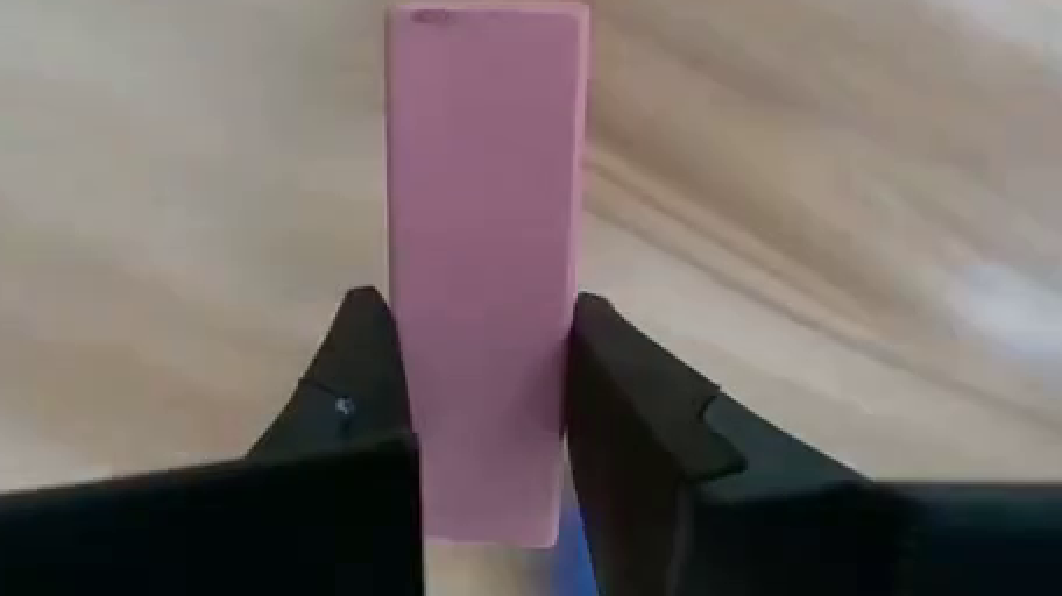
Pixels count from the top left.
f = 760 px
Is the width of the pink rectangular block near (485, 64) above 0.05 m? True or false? false
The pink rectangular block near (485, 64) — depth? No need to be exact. It's roughly 9 cm from the lens.
